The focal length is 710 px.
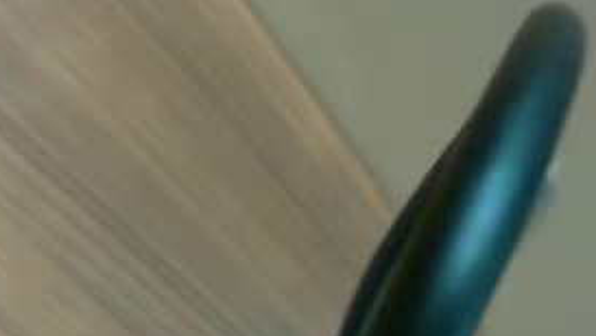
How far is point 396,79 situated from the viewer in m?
0.594

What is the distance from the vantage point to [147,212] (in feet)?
1.570

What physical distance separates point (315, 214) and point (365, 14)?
0.554ft

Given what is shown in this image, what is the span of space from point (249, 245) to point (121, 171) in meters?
0.123

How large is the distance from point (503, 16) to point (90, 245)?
1.070ft

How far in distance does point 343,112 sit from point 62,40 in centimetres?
26.9

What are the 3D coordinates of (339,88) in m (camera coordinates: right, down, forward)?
(0.035, -0.068, 0.623)

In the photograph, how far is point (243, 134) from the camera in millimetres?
562

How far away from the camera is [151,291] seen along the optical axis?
46.9cm

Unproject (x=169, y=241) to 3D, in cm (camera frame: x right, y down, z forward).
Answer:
(-9.0, 5.1, 48.8)

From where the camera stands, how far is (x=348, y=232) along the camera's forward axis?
0.635m

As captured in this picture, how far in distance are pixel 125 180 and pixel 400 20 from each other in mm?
242

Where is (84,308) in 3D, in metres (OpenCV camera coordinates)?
(-0.133, 0.088, 0.428)

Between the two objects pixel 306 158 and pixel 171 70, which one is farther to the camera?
pixel 306 158

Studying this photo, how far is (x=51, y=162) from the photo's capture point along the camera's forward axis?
0.432 m

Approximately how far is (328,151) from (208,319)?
206 millimetres

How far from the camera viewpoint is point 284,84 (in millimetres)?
609

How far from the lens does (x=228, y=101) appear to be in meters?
0.556

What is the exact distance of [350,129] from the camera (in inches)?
25.67
